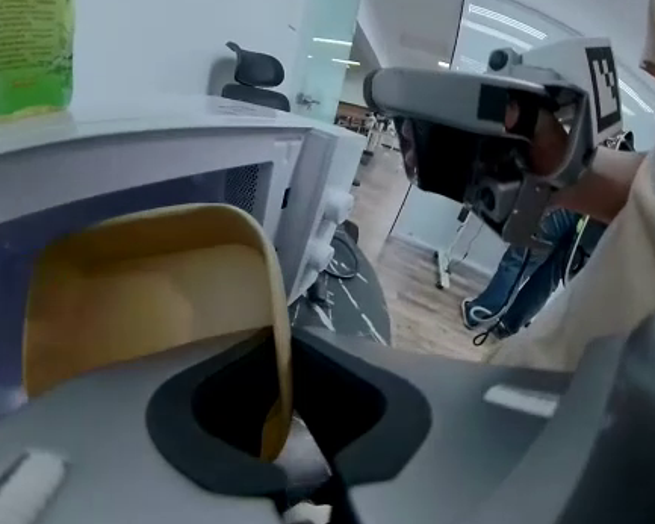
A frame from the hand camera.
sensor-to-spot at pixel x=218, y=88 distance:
0.67 meters
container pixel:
x=144, y=290
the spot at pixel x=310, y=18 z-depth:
0.88 meters
